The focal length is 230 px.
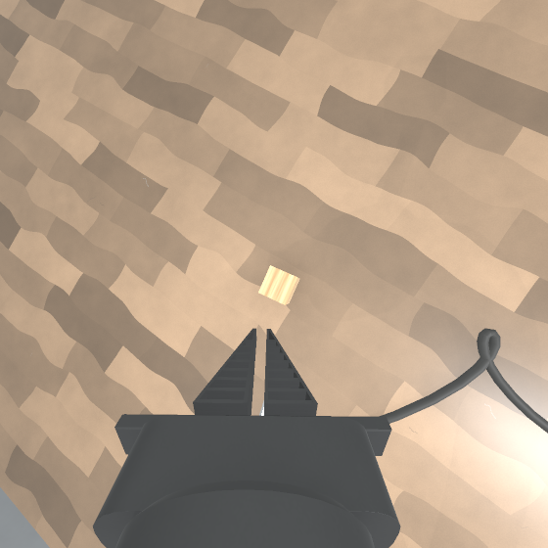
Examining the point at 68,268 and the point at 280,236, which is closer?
the point at 280,236

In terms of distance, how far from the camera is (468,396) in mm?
175

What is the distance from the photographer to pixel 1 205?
27.5 cm

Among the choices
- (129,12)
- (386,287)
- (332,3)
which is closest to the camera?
(386,287)

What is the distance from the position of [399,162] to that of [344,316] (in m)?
0.138

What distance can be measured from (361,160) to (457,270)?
11.9cm

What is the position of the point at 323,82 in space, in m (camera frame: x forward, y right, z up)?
(0.212, 0.045, 0.176)

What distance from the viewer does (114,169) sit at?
0.815 ft

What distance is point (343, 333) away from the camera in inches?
7.65

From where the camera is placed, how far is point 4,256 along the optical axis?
0.269 metres

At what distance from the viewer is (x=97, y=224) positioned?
24.8 centimetres

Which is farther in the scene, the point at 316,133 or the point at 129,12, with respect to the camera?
the point at 129,12

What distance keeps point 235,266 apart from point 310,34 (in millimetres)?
230

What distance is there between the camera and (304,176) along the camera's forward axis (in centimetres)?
20.9

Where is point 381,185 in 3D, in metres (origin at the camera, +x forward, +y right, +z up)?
(0.196, 0.091, 0.076)

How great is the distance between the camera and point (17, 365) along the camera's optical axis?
25.6 cm

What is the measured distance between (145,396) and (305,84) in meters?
0.335
